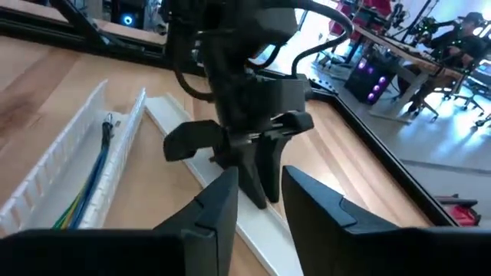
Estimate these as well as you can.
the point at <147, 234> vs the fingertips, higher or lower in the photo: lower
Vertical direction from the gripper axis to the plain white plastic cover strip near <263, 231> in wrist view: down
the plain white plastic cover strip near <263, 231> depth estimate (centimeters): 25
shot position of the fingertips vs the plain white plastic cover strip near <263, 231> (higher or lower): higher
